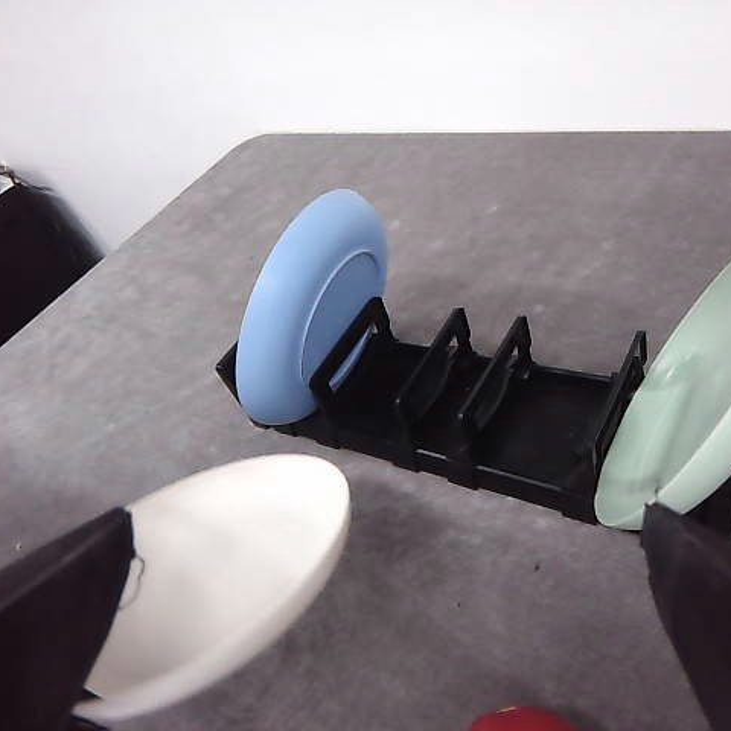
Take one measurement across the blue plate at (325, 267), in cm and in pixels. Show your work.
Physical size ≈ 18.3 cm
Edges: (245, 411), (367, 203)
Size in pixels = √((367 - 245)² + (411 - 203)²) = 241 px
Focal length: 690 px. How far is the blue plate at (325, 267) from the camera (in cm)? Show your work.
Depth = focal length × physical size / size in pixels = 690 × 18.3 / 241 = 52.4 cm
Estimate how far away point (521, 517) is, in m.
0.479
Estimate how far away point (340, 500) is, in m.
0.382
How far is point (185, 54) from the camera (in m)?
1.075
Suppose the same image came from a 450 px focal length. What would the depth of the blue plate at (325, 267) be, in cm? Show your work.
Depth = focal length × physical size / size in pixels = 450 × 18.3 / 241 = 34.2 cm
